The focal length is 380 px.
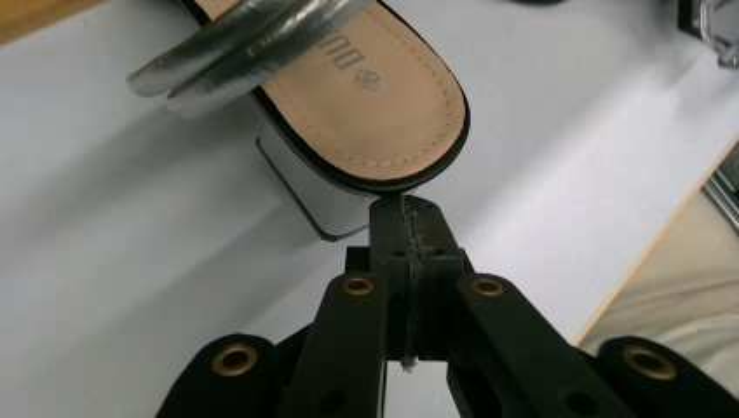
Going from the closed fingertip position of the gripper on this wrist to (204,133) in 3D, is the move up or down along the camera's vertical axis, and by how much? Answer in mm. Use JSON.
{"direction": "up", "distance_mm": 38}

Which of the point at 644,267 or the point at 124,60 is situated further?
the point at 644,267

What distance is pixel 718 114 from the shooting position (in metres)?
0.242

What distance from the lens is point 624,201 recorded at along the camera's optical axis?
20.4cm

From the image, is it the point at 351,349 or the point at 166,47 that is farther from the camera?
the point at 166,47

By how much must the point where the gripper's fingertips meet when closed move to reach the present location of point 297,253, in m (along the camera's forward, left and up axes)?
(0.045, 0.040, -0.012)

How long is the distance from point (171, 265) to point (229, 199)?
33 millimetres

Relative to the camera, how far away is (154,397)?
0.134 m

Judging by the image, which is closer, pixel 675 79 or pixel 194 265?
pixel 194 265

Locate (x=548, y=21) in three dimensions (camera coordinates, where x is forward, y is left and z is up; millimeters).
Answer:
(222, -107, 111)

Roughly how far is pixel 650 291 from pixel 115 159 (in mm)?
270

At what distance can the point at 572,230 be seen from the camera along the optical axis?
193mm

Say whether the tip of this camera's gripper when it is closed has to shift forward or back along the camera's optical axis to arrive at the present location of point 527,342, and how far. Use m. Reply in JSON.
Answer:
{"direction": "back", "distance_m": 0.054}

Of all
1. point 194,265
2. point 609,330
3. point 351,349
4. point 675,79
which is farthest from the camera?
point 675,79

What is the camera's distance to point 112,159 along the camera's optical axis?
14.8 centimetres

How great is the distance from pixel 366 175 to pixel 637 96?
216 mm

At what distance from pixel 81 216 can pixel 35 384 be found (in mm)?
58

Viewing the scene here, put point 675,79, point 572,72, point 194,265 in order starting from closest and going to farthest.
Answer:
point 194,265, point 572,72, point 675,79

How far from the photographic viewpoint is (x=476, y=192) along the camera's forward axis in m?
0.186

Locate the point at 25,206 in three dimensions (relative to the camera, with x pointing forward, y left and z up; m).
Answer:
(0.137, 0.126, 0.001)

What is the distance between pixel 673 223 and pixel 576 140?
0.077 m

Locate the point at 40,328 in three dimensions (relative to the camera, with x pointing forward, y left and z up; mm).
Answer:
(130, 114, -42)

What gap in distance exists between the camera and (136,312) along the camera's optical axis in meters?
0.139

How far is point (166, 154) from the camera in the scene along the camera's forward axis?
15.3cm

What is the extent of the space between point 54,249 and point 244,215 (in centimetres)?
6.7

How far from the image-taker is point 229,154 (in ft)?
0.524

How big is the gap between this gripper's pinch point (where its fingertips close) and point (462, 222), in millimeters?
76
